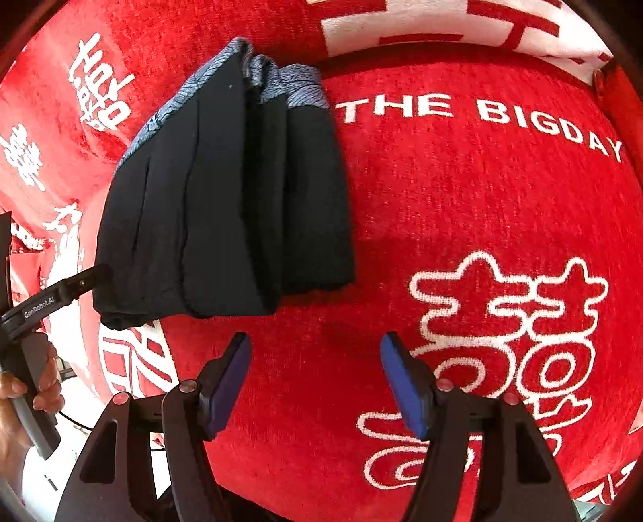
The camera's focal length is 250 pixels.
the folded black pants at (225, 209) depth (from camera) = 4.4 inches
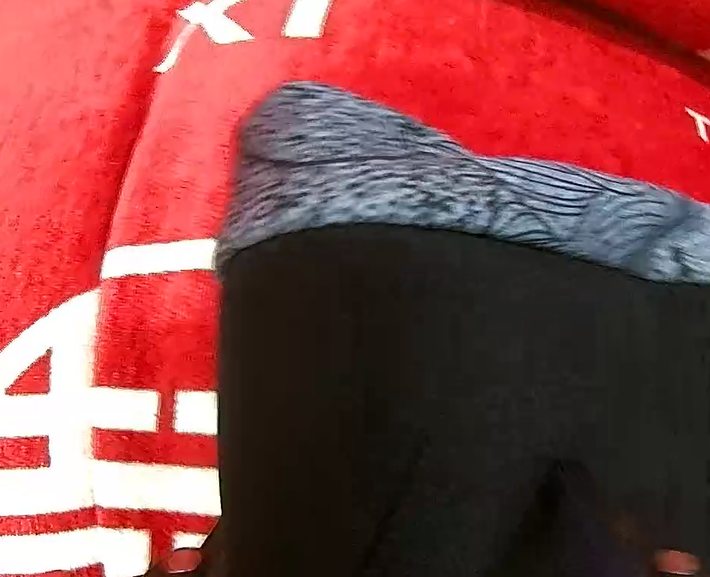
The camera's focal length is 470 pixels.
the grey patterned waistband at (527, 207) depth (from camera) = 4.1 inches
